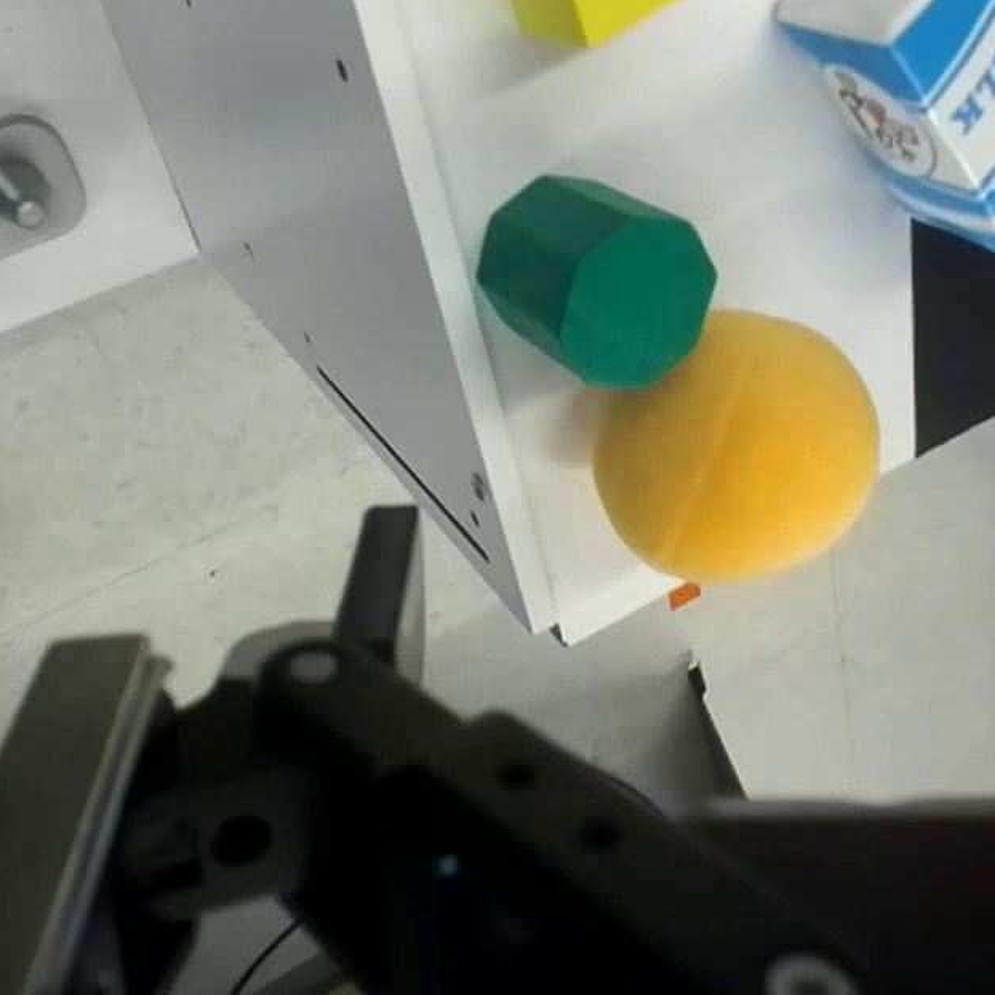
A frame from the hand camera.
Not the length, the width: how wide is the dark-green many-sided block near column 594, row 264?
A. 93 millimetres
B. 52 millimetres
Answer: B
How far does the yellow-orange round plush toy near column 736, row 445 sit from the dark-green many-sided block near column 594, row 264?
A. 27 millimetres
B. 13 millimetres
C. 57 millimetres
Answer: C
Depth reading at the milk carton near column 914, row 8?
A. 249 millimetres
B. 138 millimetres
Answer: A
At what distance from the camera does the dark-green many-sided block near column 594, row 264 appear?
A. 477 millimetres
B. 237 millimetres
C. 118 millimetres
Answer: B
